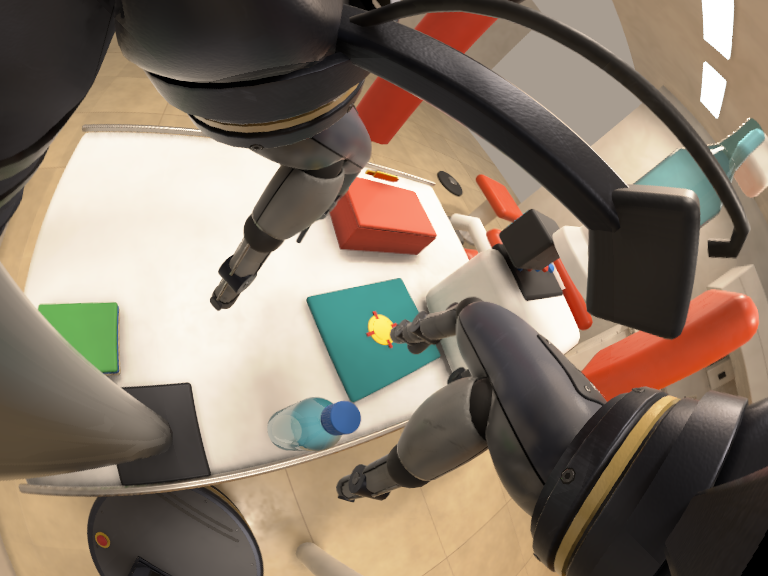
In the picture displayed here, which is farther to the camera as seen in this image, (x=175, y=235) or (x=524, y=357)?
(x=175, y=235)

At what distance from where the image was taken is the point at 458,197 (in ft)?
9.804

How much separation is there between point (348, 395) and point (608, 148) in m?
4.164

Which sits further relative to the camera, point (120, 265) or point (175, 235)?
point (175, 235)

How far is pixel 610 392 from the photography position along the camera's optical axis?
2.068 feet

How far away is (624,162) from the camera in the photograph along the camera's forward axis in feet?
8.306

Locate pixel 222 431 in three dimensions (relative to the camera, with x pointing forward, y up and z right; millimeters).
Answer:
(294, -177, -199)

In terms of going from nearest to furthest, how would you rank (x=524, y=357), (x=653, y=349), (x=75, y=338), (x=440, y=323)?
1. (x=524, y=357)
2. (x=440, y=323)
3. (x=75, y=338)
4. (x=653, y=349)

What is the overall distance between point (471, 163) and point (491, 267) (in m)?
4.124

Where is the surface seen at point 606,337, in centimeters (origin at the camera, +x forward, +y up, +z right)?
(219.5, -46.9, 210.7)

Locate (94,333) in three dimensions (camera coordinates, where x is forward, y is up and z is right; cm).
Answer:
(22.6, -5.5, -34.7)

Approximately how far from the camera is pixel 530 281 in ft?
1.627

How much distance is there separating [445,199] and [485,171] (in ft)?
6.623

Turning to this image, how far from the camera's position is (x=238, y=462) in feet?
0.934

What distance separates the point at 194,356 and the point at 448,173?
3367mm

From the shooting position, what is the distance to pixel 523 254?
0.423 m

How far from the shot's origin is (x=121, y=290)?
287 millimetres

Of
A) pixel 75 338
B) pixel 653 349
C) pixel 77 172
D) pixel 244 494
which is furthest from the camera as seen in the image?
pixel 244 494

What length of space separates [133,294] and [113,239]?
103mm

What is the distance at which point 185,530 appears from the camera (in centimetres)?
46.1

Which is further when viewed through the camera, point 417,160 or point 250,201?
point 417,160

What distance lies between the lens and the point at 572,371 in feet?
0.260

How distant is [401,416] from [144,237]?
49.9cm
